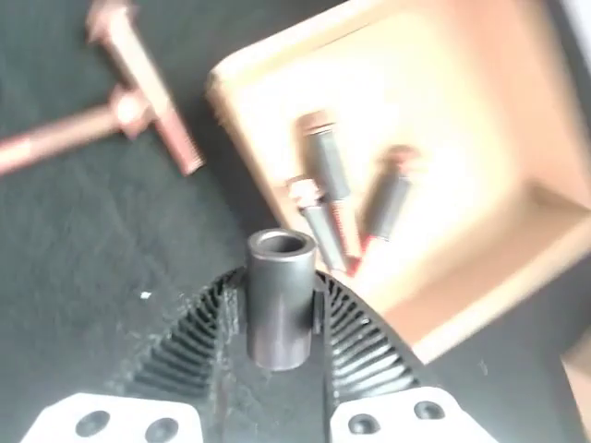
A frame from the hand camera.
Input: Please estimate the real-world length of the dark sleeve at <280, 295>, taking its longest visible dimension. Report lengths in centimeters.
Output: close to 4 centimeters
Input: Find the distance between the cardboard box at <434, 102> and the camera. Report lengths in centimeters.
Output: Looks like 25 centimeters.
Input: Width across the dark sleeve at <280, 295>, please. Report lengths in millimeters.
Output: I'd say 19 millimeters.
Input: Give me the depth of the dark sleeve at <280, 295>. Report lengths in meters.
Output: Maybe 0.11 meters.
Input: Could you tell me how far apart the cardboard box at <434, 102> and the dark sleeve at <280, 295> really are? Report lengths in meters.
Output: It comes to 0.18 meters.
